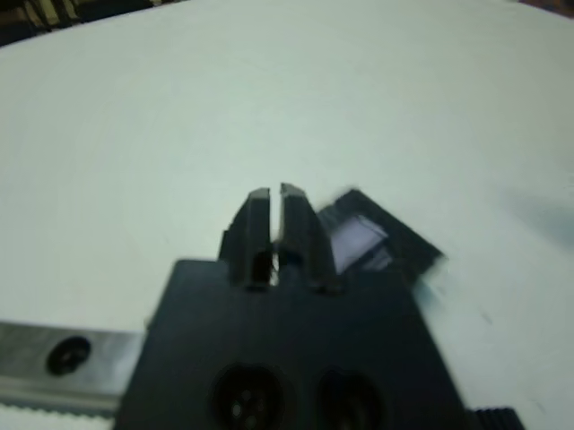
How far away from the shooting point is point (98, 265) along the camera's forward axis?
0.447 ft

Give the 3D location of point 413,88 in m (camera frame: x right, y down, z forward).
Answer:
(0.122, -0.111, 0.227)

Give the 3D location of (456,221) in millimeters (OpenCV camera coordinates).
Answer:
(103, 3, 146)

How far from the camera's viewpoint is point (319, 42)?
0.285 meters

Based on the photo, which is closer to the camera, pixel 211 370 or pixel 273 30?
pixel 211 370

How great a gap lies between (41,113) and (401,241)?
289mm

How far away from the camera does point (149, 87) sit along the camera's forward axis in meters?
0.238

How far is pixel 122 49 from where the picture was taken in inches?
11.39

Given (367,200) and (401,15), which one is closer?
(367,200)

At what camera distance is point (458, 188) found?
0.160 metres

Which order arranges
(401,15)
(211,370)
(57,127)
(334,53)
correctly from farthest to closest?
1. (401,15)
2. (334,53)
3. (57,127)
4. (211,370)

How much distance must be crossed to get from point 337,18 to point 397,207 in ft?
0.976

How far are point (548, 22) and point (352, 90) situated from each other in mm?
354

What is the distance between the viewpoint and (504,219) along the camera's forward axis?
14.6 centimetres

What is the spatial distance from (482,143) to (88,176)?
270 millimetres

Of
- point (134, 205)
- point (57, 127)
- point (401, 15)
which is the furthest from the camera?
point (401, 15)

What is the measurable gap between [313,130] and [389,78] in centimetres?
10.4

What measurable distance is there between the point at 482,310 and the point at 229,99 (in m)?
0.219

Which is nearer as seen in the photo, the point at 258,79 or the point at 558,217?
the point at 558,217

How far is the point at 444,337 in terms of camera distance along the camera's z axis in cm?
11.2

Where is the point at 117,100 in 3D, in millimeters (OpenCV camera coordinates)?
(-132, -100, 227)

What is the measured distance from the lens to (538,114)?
203 mm

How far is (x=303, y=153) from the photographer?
18.1 centimetres
